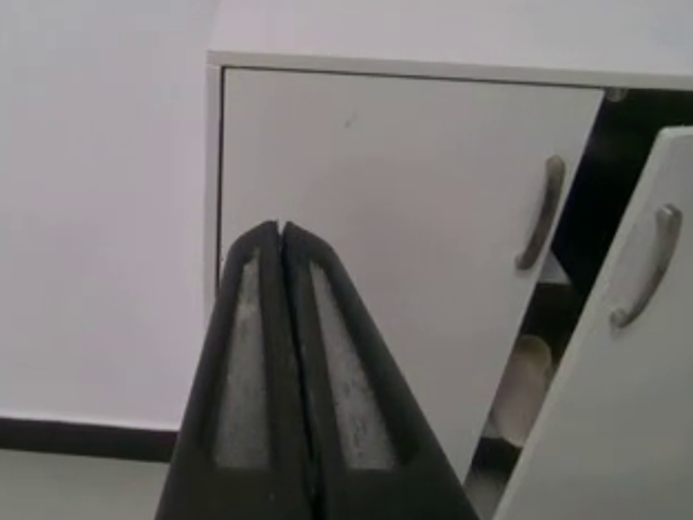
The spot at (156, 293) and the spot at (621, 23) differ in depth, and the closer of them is the spot at (621, 23).
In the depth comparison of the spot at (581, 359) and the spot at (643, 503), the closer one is the spot at (581, 359).
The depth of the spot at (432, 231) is 59.2 cm.
